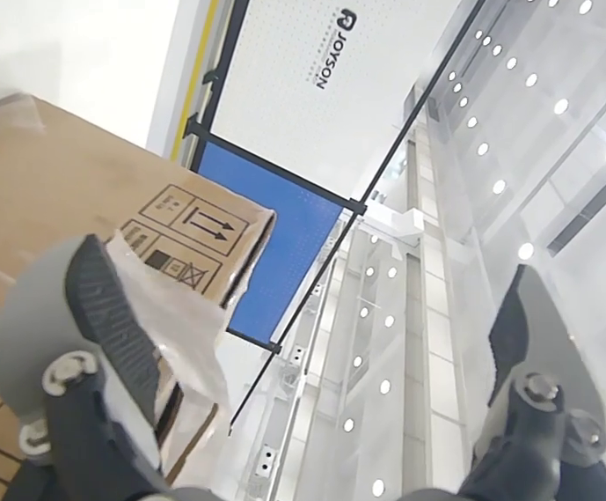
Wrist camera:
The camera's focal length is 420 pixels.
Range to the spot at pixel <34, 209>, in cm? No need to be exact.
18 cm

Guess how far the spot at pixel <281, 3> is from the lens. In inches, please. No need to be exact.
80 in

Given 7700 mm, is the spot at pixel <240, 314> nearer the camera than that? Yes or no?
Yes

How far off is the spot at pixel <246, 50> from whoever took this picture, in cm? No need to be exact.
218 cm

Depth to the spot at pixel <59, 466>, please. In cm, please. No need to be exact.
7 cm

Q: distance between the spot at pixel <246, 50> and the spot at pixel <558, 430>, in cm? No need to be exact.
239 cm

